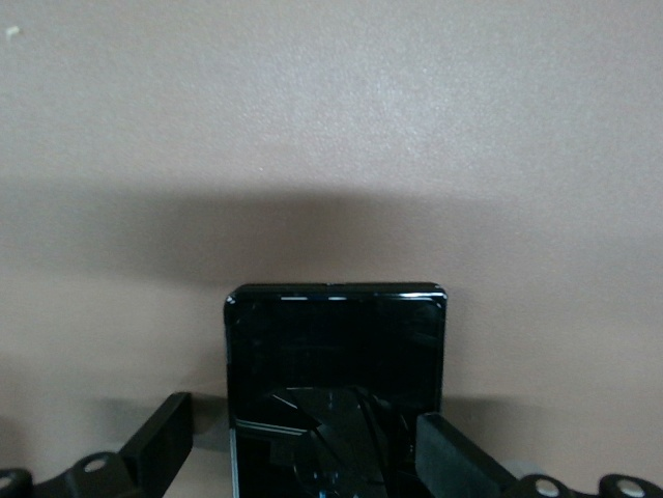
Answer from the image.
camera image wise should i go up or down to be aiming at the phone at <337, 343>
up

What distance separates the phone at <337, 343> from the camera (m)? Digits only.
0.127

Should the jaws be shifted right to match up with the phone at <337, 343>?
Yes

